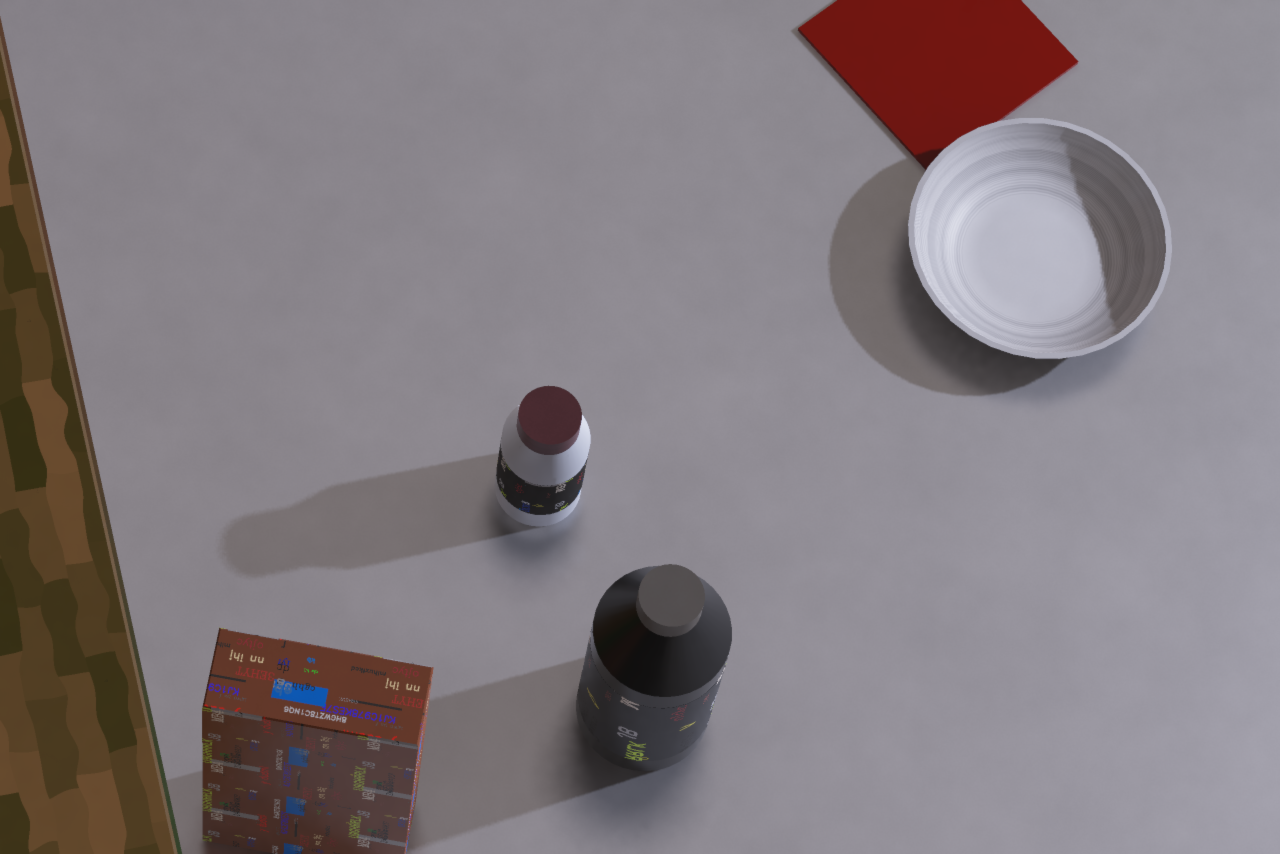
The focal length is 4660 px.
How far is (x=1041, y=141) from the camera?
234.0cm

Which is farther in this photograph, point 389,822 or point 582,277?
point 582,277

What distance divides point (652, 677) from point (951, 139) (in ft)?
1.271

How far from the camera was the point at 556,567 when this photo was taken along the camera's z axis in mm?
2248

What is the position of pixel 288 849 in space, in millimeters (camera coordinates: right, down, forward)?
(-164, 197, 2170)

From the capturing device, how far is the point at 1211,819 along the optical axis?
2.227 meters

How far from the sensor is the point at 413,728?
2.012 metres

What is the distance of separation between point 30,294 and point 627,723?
98.4 centimetres

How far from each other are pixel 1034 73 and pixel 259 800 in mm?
575

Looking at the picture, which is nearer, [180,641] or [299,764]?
[299,764]

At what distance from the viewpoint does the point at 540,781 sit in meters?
2.205

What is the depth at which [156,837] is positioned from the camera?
2895 mm

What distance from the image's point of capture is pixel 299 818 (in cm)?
212.5

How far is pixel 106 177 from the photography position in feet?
7.574

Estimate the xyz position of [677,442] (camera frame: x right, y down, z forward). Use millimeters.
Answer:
(18, 8, 2279)

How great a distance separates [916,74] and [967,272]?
0.371 feet
